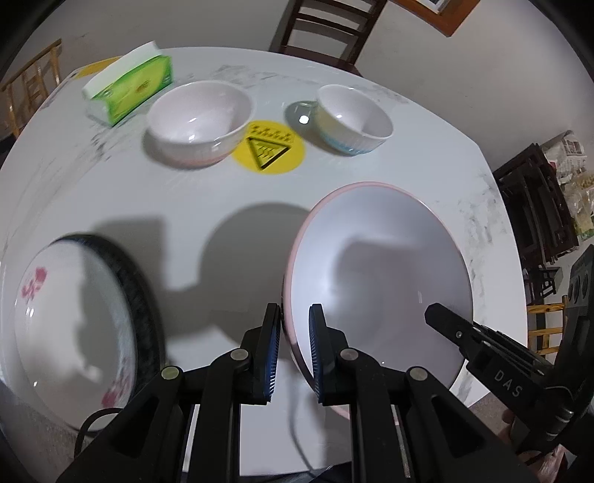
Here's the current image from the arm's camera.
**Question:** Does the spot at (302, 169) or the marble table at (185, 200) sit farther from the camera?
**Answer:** spot at (302, 169)

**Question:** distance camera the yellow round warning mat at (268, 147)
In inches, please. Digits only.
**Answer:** 10.5

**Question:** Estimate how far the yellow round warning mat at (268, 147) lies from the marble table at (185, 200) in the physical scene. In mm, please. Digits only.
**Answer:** 125

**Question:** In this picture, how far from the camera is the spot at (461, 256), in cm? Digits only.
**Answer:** 14.8

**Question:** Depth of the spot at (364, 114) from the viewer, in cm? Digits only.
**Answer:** 29.7

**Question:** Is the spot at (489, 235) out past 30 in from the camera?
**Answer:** No.

